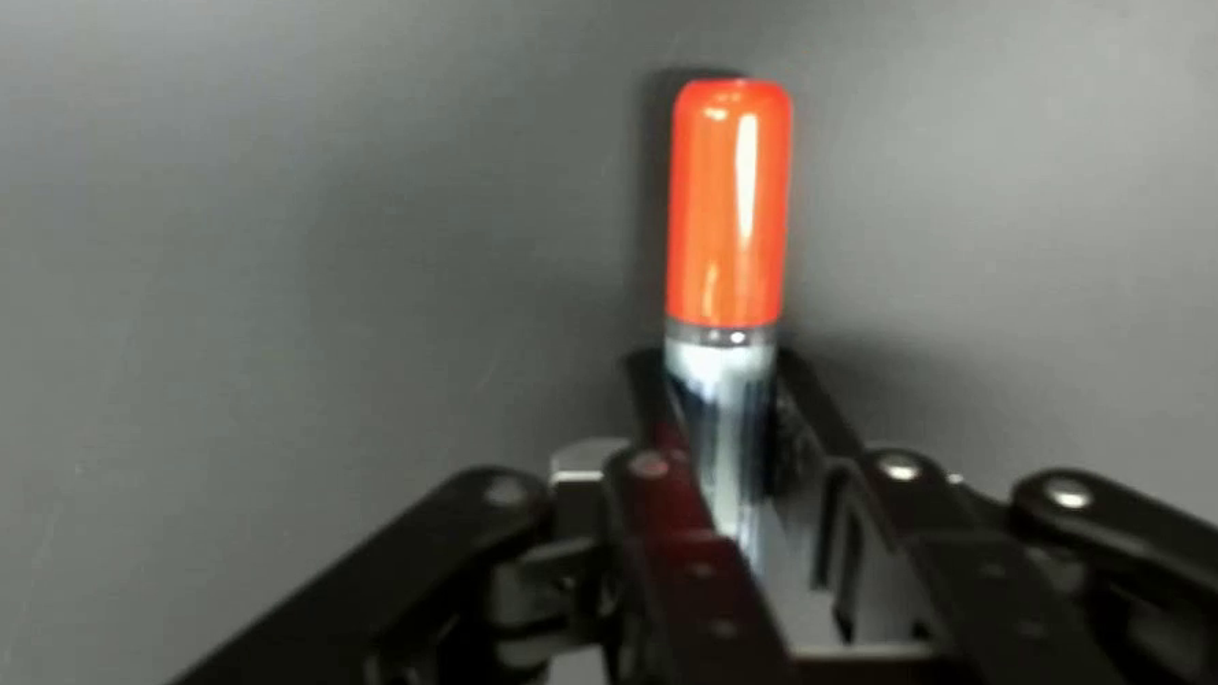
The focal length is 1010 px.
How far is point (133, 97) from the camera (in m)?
0.167
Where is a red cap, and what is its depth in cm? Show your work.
Pixel: (733, 111)
Endpoints: (723, 327), (734, 79)
Span in pixels = √((734 - 723)² + (327 - 79)²) = 248 px
Physical span ≈ 3.7 cm
Distance from the camera = focal length × physical span / span in pixels = 1010 × 3.7 / 248 = 15.1 cm
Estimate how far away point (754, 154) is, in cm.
14.8
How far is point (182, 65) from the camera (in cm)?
16.5
